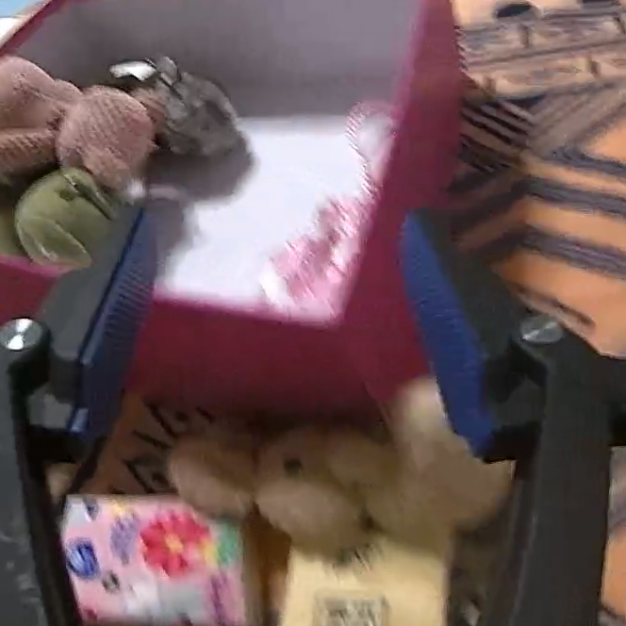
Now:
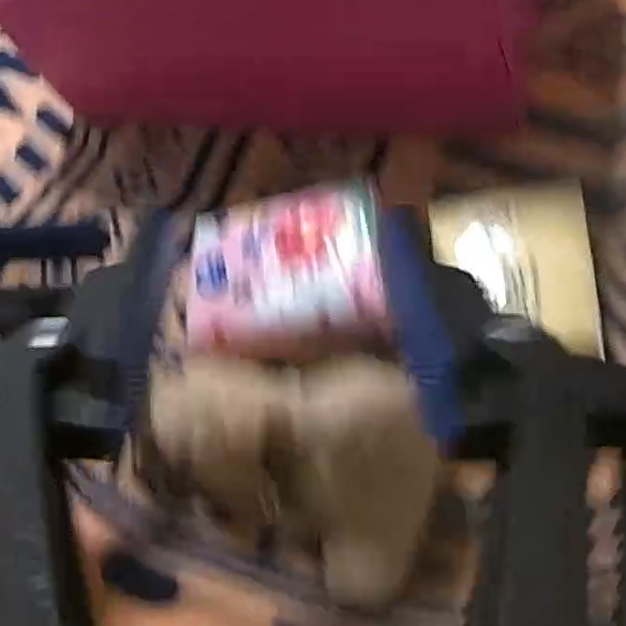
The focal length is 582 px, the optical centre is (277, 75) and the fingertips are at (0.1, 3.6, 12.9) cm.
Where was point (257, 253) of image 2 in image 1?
[124, 551]
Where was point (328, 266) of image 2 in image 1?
[190, 579]
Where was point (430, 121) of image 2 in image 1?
[307, 410]
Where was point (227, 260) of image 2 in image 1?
[97, 552]
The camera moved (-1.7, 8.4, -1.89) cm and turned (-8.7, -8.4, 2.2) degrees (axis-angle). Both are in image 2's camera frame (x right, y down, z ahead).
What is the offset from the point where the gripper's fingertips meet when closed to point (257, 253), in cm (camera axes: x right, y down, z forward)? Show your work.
Match in image 1: (124, 551)
Lens distortion: too large to triangulate
Depth: about 19.9 cm
Right of the camera: about -0.7 cm
Down from the camera: about 6.3 cm
Offset = (right, down, depth) - fingertips = (-0.7, 6.3, 19.9) - (0.1, 3.6, 12.9) = (-0.8, 2.7, 7.0) cm
Between the fingers? no
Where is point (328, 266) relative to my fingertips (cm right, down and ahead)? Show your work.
Match in image 1: (190, 579)
Lens distortion: too large to triangulate
Depth: about 18.2 cm
Right of the camera: about 1.7 cm
Down from the camera: about 6.2 cm
Offset = (right, down, depth) - fingertips = (1.7, 6.2, 18.2) - (0.1, 3.6, 12.9) = (1.6, 2.6, 5.3) cm
Between the fingers? no
